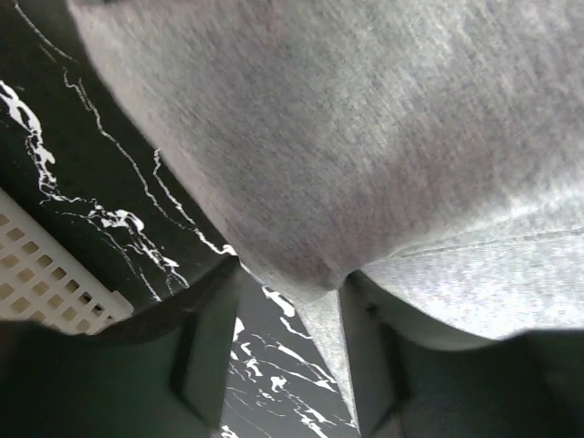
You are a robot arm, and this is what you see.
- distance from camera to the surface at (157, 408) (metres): 0.063
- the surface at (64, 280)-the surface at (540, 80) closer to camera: surface at (540, 80)
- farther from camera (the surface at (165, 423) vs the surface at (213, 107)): surface at (213, 107)
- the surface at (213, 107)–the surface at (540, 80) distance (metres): 0.103
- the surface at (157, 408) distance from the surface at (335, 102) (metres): 0.098
